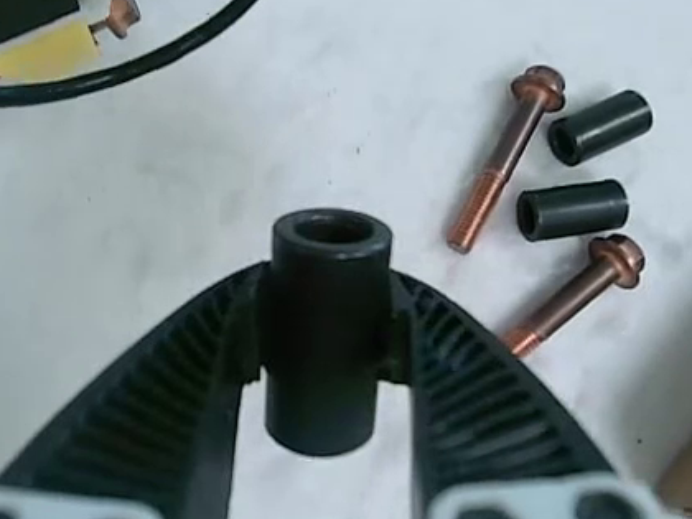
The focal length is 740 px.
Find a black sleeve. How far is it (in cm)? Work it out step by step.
Position in the image: (328, 330)
Endpoints: (324, 208), (324, 457)
Size in the image = 457 - 208 = 249 px
Physical size ~ 4.2 cm
Depth = focal length * physical size / size in the image = 740 * 4.2 / 249 = 12.5 cm
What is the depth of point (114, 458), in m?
0.09
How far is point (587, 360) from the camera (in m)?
0.25
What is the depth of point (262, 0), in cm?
27.6
